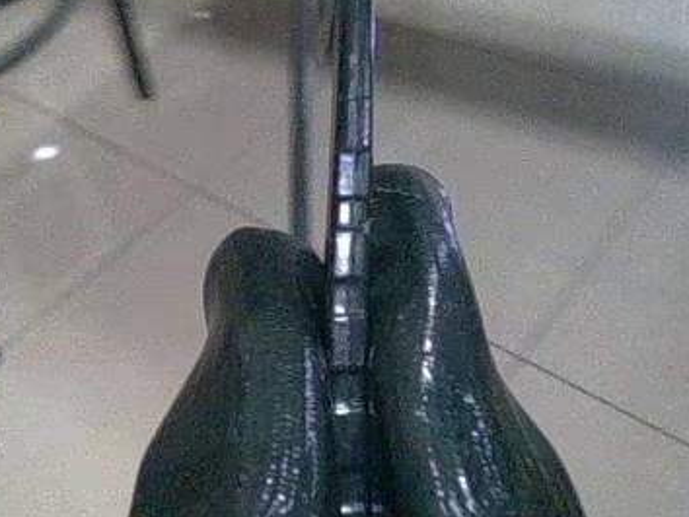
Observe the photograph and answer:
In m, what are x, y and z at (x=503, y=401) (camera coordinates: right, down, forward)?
(0.013, 0.012, 0.068)

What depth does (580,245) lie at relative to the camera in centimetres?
103.8

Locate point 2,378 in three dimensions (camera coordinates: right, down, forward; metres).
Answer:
(-0.425, 0.150, 0.966)

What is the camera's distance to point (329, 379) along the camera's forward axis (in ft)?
0.23

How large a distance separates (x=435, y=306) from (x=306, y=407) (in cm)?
1.5

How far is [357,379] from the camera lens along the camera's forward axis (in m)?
0.07

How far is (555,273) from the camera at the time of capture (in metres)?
1.02

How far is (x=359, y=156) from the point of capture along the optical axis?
0.289 feet

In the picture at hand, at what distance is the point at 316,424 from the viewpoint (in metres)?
0.07

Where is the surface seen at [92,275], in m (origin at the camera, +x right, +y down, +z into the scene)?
(-0.344, 0.023, 1.063)

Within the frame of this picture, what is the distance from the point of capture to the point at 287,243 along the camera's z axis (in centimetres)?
8.5

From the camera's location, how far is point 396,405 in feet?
0.22

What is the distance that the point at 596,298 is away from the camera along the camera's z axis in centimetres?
98.6
